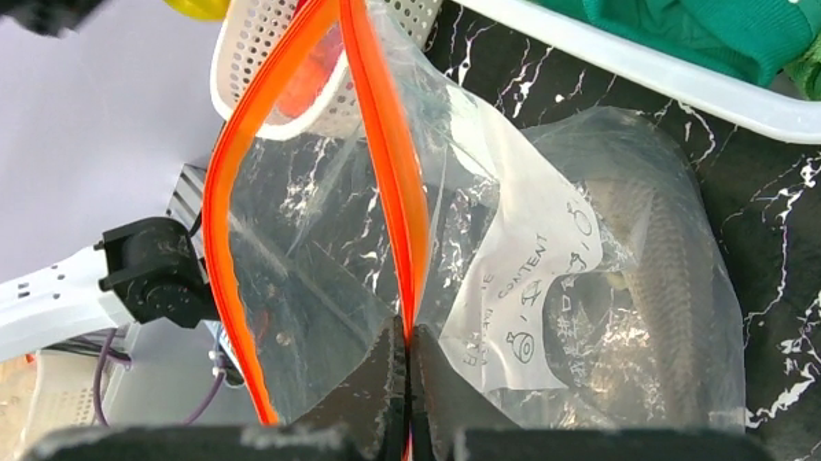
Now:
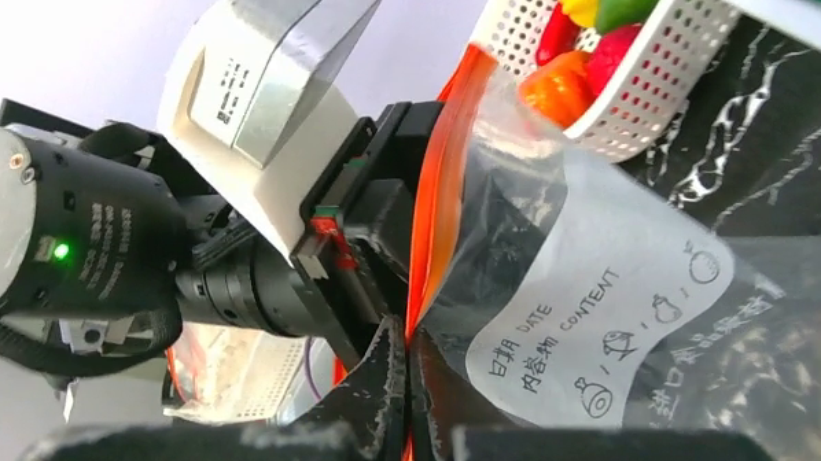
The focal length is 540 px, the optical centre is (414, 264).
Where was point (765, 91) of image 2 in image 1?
[468, 61]
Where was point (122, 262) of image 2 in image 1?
out of view
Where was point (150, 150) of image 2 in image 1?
out of view
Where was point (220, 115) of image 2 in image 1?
out of view
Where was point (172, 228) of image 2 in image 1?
out of view
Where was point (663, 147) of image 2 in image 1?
hidden
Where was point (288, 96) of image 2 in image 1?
out of view
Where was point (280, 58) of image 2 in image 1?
out of view
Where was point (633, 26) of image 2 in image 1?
hidden
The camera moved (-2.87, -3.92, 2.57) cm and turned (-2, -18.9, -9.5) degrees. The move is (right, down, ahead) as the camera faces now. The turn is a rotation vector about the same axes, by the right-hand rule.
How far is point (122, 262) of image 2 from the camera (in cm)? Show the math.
Match in image 1: out of view, so can't triangulate
Estimated depth ≈ 16.8 cm
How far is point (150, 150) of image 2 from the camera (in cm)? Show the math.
Match in image 1: out of view, so can't triangulate
Estimated depth ≈ 23.8 cm
